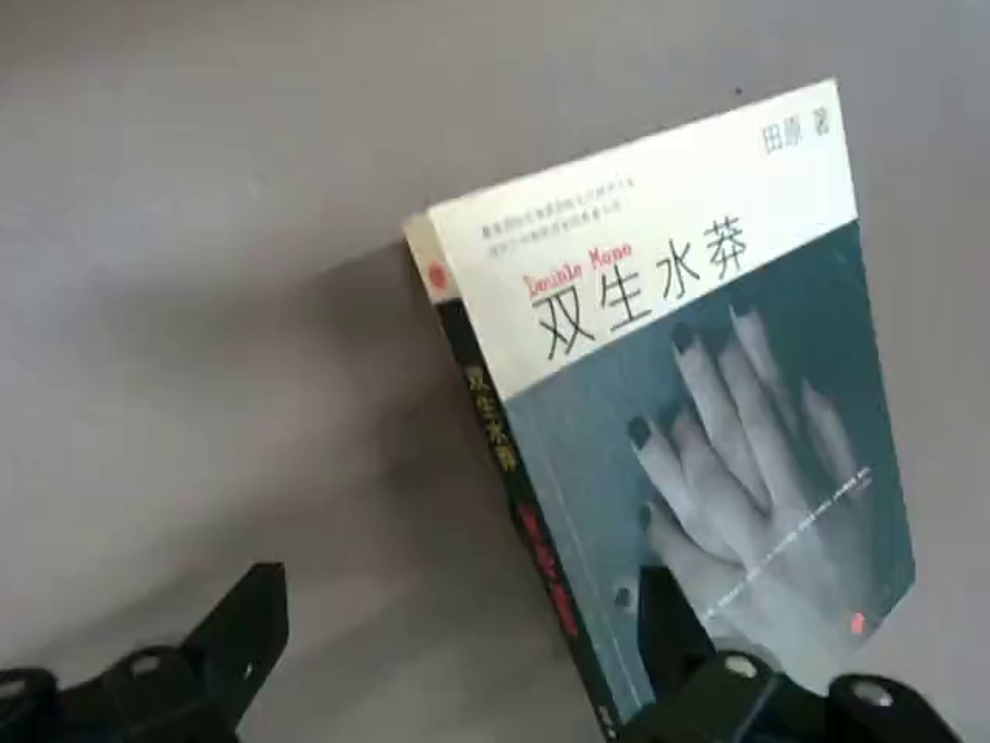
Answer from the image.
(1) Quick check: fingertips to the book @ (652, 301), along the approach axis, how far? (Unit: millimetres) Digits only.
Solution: 30
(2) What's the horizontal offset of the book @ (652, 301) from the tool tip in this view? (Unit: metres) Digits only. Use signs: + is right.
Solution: 0.053
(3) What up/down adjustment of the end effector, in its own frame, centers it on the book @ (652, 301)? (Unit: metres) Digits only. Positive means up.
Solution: 0.071
